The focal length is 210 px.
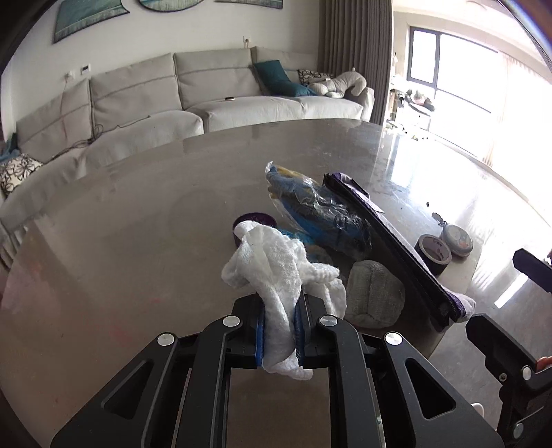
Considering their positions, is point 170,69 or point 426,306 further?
point 170,69

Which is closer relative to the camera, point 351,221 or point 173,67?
point 351,221

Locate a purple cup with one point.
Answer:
(255, 217)

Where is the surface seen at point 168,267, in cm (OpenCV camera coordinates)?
(-11.0, 3.7, 19.4)

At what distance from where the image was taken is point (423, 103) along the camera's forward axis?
2291 mm

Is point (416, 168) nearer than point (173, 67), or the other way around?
point (416, 168)

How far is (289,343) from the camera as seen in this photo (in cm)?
8.4

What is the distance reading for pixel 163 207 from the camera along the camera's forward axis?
0.274 m

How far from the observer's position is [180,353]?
0.061 meters

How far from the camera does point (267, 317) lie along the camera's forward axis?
0.085 m

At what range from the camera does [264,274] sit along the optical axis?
0.089 m

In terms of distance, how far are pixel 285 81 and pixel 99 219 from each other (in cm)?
185.5

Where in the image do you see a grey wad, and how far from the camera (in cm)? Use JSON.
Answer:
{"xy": [374, 296], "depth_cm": 12.8}

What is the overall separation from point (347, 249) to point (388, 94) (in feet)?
7.708

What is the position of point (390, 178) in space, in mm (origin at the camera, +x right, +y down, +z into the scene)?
(217, -101, 358)

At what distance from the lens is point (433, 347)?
127 millimetres

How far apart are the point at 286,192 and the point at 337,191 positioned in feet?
0.168

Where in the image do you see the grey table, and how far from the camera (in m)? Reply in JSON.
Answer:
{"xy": [138, 248], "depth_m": 0.212}

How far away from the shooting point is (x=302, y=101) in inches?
54.08

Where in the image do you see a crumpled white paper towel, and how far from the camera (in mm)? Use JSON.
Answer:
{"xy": [276, 272], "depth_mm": 90}

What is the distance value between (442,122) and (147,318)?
437.9 cm
